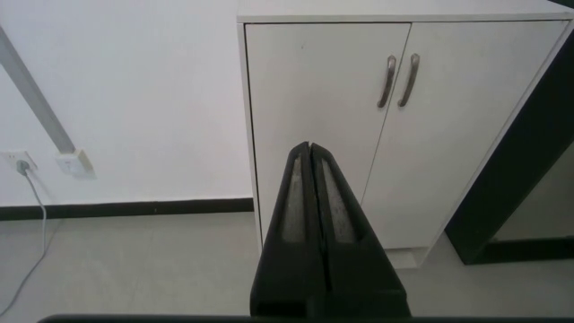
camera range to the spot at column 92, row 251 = 108 cm
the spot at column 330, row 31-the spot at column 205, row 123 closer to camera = the spot at column 330, row 31
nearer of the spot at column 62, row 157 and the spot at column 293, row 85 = the spot at column 293, row 85
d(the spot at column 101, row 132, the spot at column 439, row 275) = 126 cm
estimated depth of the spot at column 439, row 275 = 104 cm
